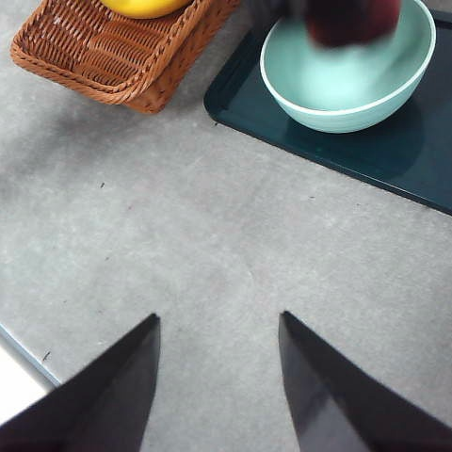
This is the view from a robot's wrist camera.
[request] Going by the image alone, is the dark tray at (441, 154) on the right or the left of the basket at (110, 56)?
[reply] right
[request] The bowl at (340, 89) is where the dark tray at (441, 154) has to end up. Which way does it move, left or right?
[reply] left
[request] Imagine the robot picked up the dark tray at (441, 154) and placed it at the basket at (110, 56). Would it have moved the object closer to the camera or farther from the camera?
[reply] farther
